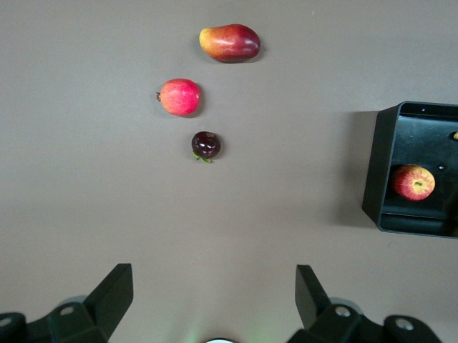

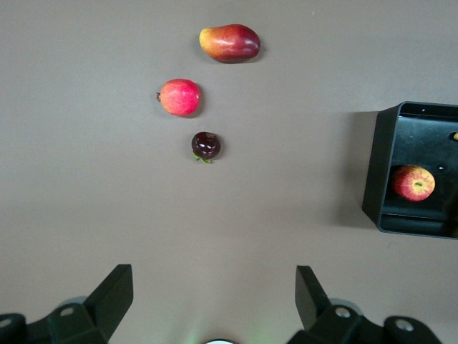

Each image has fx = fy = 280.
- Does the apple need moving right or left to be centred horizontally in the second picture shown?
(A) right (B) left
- (B)
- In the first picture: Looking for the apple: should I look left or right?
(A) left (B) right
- (B)
